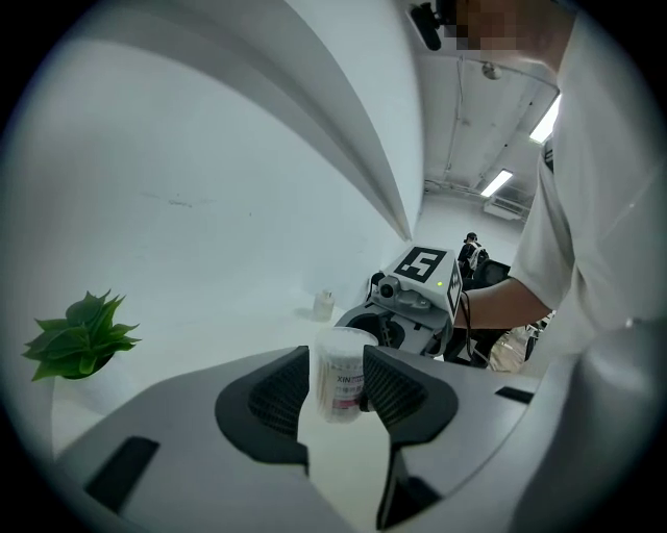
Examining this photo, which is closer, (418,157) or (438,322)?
(438,322)

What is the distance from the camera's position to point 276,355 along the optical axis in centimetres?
9.2

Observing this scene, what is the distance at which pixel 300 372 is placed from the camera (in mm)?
95

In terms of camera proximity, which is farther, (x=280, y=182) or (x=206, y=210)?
(x=280, y=182)

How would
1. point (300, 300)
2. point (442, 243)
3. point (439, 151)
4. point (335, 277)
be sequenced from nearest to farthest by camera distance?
point (300, 300) < point (335, 277) < point (439, 151) < point (442, 243)

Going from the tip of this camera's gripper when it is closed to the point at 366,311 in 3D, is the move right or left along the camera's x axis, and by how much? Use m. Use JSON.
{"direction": "right", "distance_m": 0.032}

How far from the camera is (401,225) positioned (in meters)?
2.441

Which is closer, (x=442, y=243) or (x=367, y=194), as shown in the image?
(x=367, y=194)

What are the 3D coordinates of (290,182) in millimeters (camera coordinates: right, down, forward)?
(-146, -274, 458)

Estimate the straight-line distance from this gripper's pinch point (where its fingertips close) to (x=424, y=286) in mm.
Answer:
102

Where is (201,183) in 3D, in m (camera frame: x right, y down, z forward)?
(-0.285, -0.180, 0.251)

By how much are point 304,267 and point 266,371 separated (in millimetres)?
601

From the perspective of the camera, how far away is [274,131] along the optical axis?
1.120 feet

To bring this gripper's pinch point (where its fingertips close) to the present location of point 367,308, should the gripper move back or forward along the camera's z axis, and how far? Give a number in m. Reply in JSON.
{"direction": "forward", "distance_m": 0.096}

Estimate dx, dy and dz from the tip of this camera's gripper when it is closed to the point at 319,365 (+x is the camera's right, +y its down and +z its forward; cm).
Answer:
(-2.1, 2.6, 0.5)

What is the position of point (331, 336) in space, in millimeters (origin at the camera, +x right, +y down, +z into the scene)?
(-4, 62, 136)

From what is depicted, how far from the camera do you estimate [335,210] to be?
736 mm

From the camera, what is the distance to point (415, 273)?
0.174 metres

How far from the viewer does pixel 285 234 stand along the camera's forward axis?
1.691 ft

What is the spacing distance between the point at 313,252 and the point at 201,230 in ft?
1.468

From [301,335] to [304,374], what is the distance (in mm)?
334

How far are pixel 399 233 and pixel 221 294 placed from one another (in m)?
2.815

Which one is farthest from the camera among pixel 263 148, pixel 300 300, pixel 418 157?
pixel 418 157

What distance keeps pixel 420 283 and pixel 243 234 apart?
41.9 centimetres

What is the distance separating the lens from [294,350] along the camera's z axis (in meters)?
0.101

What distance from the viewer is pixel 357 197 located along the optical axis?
903 millimetres

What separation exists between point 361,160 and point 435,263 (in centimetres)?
86.0
